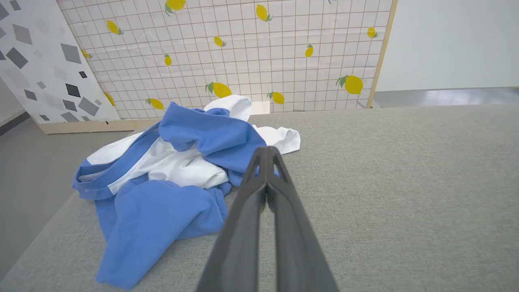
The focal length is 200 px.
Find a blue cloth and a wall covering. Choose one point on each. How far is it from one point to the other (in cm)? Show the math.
Blue cloth: at (157, 213), depth: about 19.3 cm
Wall covering: at (287, 52), depth: about 78.3 cm
Difference across the image: about 47.0 cm
Depth difference = 78.3 - 19.3 = 59.0 cm
Straight-line distance = sqrt(difference across the image^2 + depth difference^2) = sqrt(47.0^2 + 59.0^2) = 75.4 cm
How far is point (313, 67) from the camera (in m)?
0.814
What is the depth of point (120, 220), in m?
0.193
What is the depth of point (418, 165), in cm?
26.5
